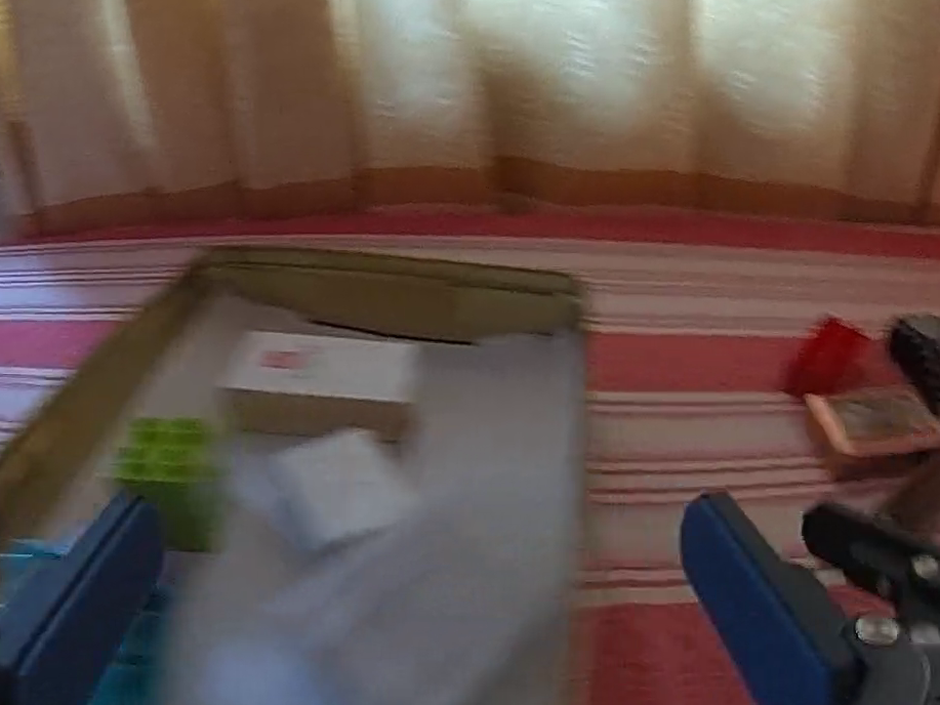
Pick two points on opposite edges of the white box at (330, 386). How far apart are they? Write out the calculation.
Real size: about 8.1 cm
Edges: (223, 379), (414, 392)
Size in pixels = sqrt((414 - 223)^2 + (392 - 379)^2) = 191 px
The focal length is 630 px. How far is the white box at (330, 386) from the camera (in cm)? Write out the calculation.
Distance from the camera = focal length * real size / size in pixels = 630 * 8.1 / 191 = 26.7 cm
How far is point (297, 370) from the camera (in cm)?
25.7
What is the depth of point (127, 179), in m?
0.453
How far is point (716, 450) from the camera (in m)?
0.252
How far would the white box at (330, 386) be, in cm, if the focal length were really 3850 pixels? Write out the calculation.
Distance from the camera = focal length * real size / size in pixels = 3850 * 8.1 / 191 = 163.3 cm
